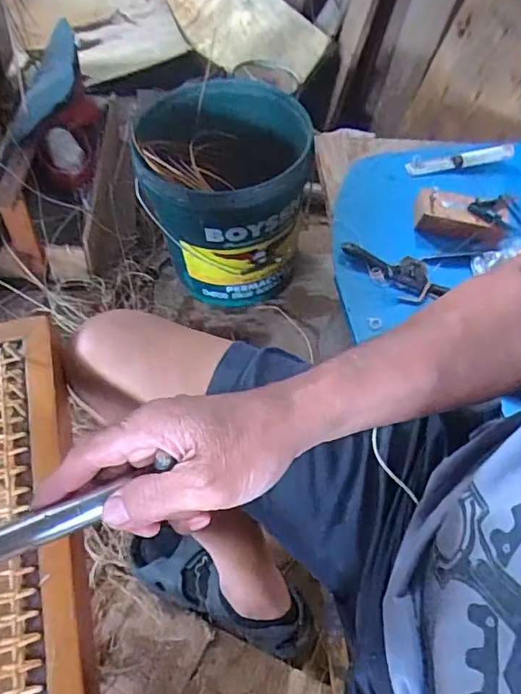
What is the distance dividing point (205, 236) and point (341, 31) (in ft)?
2.510

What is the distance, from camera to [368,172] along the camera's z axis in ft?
2.642

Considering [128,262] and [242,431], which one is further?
[128,262]

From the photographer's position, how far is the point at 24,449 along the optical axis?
1.422 ft

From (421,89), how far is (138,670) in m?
1.172

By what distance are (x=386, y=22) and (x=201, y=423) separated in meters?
1.249

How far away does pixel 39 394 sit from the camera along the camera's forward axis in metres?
0.459

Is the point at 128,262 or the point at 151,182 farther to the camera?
the point at 128,262

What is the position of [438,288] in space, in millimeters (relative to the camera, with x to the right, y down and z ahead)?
(245, -80, 731)

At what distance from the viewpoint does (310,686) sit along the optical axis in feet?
2.492

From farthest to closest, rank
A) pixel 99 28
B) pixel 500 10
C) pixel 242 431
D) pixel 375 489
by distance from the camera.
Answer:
pixel 99 28 > pixel 500 10 > pixel 375 489 > pixel 242 431

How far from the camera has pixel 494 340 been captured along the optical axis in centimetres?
35.3

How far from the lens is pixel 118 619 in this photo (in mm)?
771

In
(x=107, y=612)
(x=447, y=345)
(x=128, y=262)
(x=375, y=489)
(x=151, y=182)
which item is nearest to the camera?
(x=447, y=345)

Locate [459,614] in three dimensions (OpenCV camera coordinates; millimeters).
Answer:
(110, 148, 296)

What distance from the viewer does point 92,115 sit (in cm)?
139.5

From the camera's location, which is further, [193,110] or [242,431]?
[193,110]

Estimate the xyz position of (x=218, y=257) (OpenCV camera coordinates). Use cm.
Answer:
(-7.5, -15.9, 94.8)

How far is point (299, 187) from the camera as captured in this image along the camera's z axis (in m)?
0.873

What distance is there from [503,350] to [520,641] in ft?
0.571

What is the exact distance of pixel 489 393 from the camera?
0.377m

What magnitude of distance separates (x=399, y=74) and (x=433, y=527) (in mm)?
1303

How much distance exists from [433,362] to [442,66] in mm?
976
